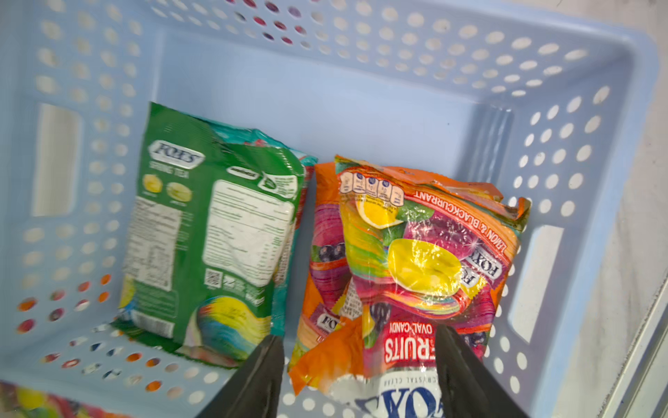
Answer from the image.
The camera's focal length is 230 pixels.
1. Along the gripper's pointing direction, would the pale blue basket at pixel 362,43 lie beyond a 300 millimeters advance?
No
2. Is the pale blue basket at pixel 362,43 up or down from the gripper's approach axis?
Up
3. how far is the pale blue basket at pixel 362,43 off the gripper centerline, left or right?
Right: 0.5 inches
